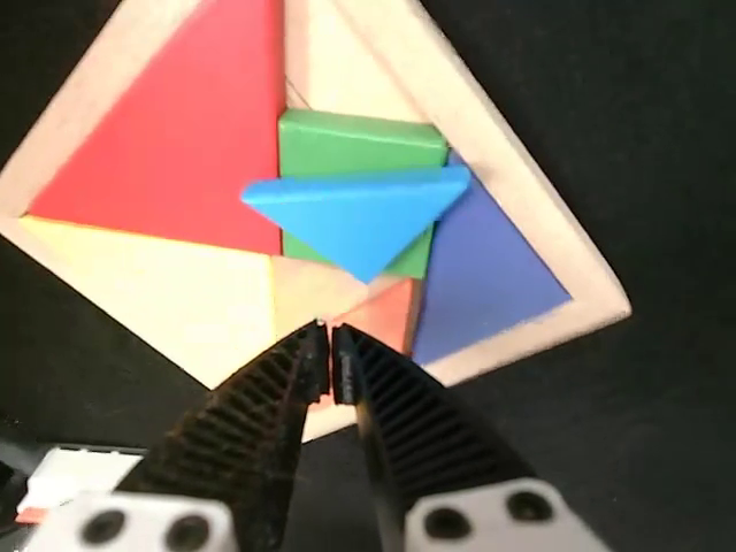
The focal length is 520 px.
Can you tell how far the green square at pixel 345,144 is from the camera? That's 4.4 inches.
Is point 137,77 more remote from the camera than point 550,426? No
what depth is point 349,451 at Approximately 7.8 inches.
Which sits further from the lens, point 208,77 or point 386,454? Looks like point 208,77.
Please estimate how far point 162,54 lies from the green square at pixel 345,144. Roughly 1.7 inches.
